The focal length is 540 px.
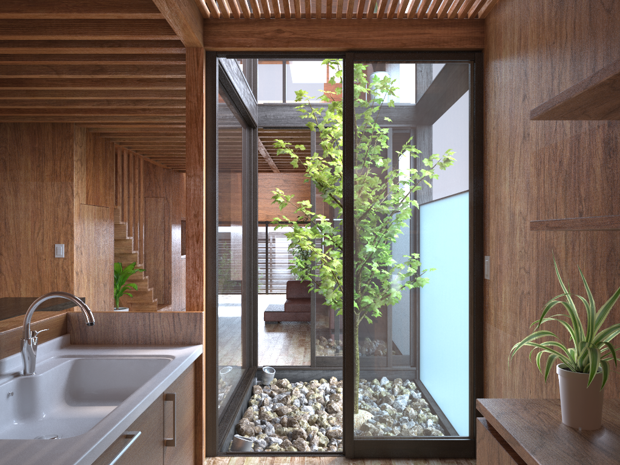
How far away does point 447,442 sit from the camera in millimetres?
3006

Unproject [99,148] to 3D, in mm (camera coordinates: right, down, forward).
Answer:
(-2301, -913, 5636)

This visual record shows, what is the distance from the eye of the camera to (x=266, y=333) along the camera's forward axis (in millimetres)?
6827

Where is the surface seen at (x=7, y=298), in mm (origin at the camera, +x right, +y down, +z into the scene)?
(-2635, 535, 4545)

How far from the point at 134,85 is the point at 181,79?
330mm

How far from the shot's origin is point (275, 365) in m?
5.17

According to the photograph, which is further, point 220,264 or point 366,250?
point 220,264

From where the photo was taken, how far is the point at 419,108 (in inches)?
119

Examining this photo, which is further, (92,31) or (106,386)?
(92,31)

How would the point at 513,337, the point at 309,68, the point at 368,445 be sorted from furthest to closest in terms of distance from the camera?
the point at 309,68
the point at 368,445
the point at 513,337

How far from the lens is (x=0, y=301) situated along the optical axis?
14.2 ft

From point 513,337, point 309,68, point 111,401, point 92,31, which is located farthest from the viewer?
point 309,68

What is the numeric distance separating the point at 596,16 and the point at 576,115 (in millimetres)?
505

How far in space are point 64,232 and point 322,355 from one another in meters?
2.69

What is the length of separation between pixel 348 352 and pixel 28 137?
3.89 meters

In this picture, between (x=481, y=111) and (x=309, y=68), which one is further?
(x=309, y=68)

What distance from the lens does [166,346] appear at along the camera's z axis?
2173 mm

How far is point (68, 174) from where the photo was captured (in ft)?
16.6

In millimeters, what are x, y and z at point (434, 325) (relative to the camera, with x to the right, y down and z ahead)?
(649, 504, 3013)

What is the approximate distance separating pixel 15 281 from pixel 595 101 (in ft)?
17.0

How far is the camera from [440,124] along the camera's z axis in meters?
3.01

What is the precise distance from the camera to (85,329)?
7.24ft

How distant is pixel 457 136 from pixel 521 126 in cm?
59
